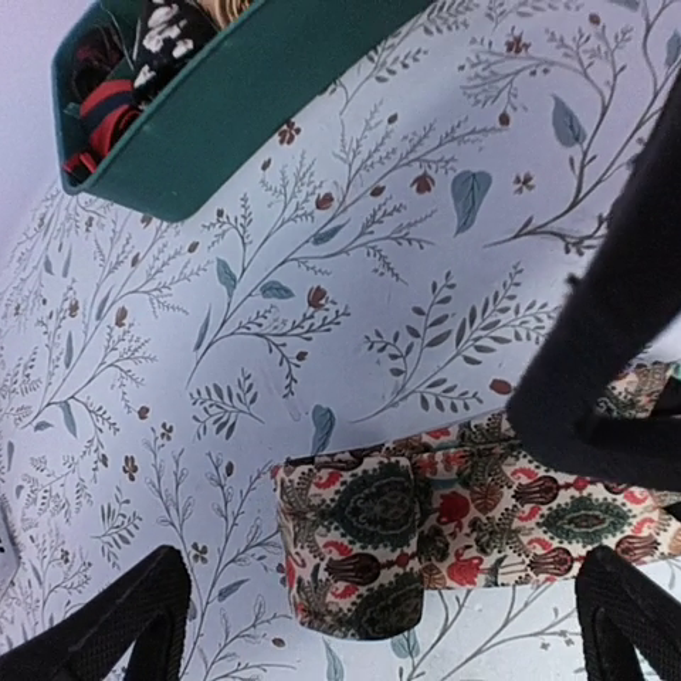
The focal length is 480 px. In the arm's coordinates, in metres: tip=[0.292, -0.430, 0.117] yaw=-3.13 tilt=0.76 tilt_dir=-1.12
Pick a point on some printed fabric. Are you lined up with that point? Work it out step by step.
Printed fabric: at (450, 507)
Where the gripper would land if it went straight down: (475, 514)
Error right in the image ≈ -0.011 m
Error up in the image ≈ 0.002 m
Image right, in the arm's axes = (cos(yaw), sin(yaw)) = (cos(-3.13), sin(-3.13)) = (-1.000, -0.012)
Image up, in the arm's axes = (-sin(yaw), cos(yaw)) = (0.012, -1.000)
Move = error right × image right + error up × image up = -0.011 × (-1.000, -0.012) + 0.002 × (0.012, -1.000) = (0.011, -0.002) m
Target = tip + move = (0.292, -0.430) + (0.011, -0.002) = (0.303, -0.432) m
Distance to move = √(0.011² + (-0.002)²) = 0.011 m
Lined up (within 0.02 m)? 0.011 < 0.02, so yes
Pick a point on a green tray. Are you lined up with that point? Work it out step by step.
Green tray: at (283, 53)
Where the gripper would land if it went straight down: (475, 514)
Error right in the image ≈ -0.080 m
Error up in the image ≈ 0.225 m
Image right, in the arm's axes = (cos(yaw), sin(yaw)) = (cos(-3.13), sin(-3.13)) = (-1.000, -0.012)
Image up, in the arm's axes = (-sin(yaw), cos(yaw)) = (0.012, -1.000)
Move = error right × image right + error up × image up = -0.080 × (-1.000, -0.012) + 0.225 × (0.012, -1.000) = (0.083, -0.224) m
Target = tip + move = (0.292, -0.430) + (0.083, -0.224) = (0.375, -0.654) m
Distance to move = √(0.083² + (-0.224)²) = 0.239 m
Lined up (within 0.02 m)? 0.239 ≥ 0.02, so no
